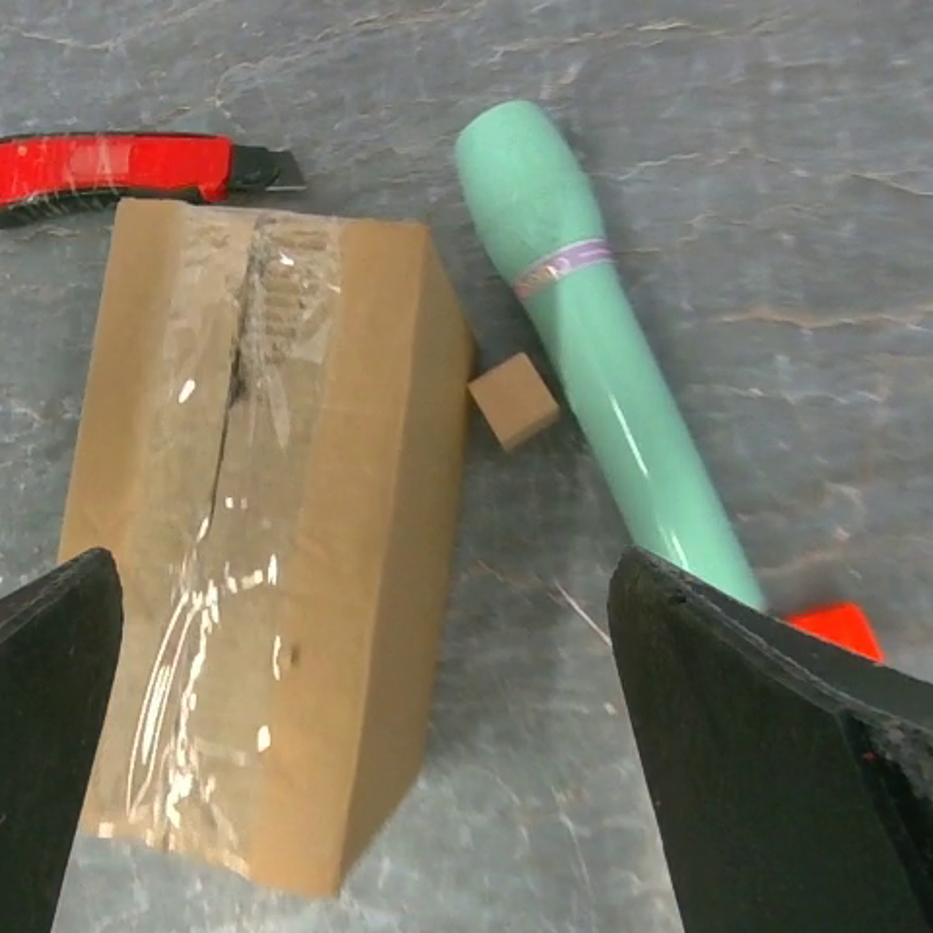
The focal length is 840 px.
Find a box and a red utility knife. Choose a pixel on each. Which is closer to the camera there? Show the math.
Box: pixel (265, 486), depth ≈ 22.3 cm
Red utility knife: pixel (18, 179), depth ≈ 37.5 cm
Comparison: 22.3 < 37.5
Closer: box
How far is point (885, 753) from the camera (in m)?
0.07
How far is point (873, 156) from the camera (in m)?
0.31
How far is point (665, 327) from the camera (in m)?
0.32
